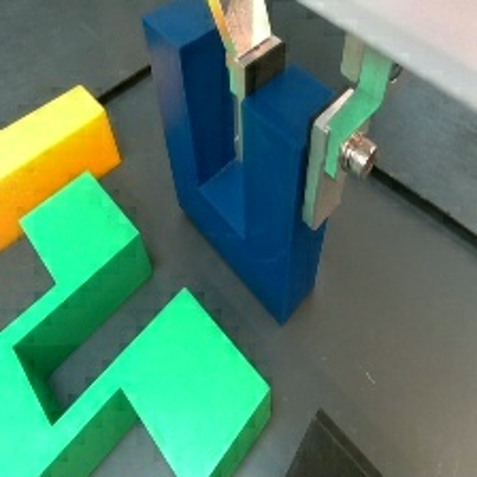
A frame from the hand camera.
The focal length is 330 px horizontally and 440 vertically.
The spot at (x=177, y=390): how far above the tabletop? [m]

0.030m

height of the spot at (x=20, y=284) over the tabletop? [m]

0.000m

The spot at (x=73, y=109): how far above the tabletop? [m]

0.037m

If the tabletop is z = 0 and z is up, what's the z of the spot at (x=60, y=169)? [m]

0.021m

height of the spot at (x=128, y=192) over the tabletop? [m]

0.000m

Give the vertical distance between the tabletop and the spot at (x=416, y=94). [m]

0.041m

